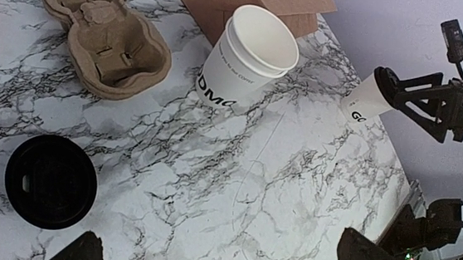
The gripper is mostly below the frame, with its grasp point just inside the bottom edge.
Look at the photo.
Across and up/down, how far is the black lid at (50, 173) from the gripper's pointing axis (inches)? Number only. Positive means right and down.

(-6.5, 2.9)

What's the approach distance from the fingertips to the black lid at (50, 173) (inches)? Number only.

4.9

